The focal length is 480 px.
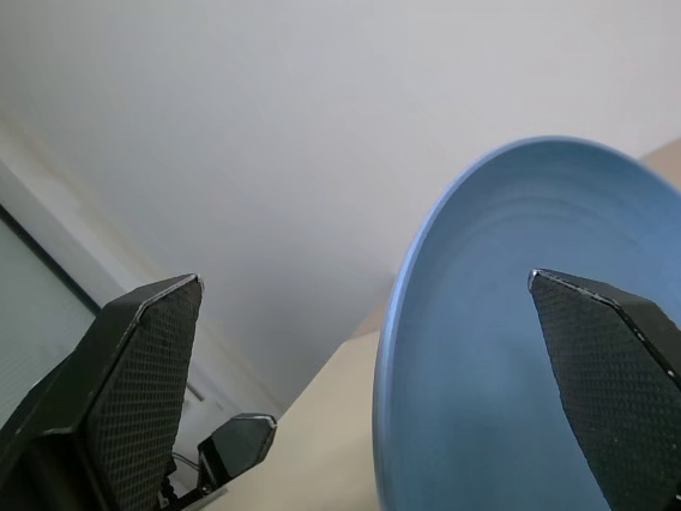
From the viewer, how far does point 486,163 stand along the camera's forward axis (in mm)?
147

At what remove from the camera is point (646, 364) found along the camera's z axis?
6.9 centimetres

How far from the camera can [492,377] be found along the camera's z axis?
5.18 inches

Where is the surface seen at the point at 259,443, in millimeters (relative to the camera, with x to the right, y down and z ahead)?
(-41, 95, 237)

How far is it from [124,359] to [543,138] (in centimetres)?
15.0

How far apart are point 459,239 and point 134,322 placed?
101 millimetres

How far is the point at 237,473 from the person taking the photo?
0.807ft

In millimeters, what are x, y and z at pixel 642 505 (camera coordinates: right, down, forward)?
(44, 37, 70)

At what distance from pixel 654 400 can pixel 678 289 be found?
0.458ft

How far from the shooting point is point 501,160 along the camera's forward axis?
15.3 centimetres

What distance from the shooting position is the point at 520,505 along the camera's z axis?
11.6 cm

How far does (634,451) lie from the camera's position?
0.236 feet

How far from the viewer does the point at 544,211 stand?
169 millimetres

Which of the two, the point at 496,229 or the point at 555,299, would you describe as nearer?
the point at 555,299

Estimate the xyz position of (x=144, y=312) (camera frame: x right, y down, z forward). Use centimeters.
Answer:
(-3.1, 0.9, 7.2)

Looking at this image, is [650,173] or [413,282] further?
[650,173]

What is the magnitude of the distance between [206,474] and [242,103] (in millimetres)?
748

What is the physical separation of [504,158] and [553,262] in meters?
0.043

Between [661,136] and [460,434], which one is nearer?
[460,434]

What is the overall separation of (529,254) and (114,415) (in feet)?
0.461

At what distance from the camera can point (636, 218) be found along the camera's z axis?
180 millimetres

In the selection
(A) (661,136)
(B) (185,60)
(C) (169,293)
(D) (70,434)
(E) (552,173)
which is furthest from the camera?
(B) (185,60)

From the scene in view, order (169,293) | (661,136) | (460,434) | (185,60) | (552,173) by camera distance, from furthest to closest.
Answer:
(185,60) > (661,136) > (552,173) > (460,434) > (169,293)
